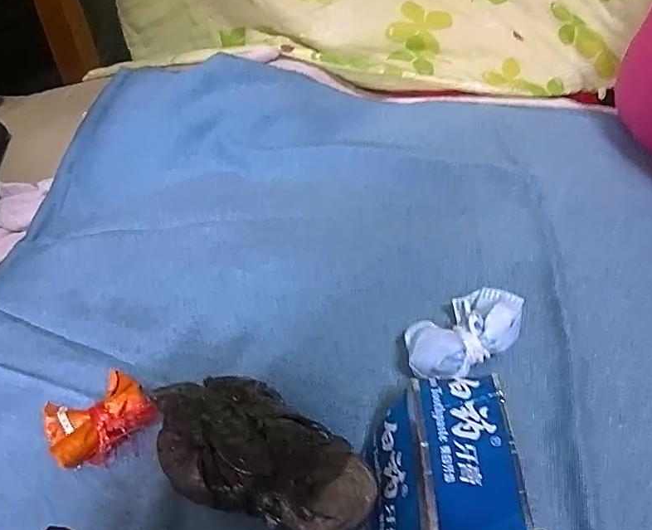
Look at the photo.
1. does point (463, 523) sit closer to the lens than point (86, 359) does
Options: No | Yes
Yes
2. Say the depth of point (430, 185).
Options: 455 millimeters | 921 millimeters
455 millimeters
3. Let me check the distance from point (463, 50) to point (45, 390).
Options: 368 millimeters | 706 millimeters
706 millimeters
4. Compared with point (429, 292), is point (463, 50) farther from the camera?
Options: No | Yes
Yes
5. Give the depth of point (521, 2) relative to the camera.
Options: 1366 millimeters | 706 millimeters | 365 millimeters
706 millimeters
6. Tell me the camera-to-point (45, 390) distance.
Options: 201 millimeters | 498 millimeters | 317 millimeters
317 millimeters
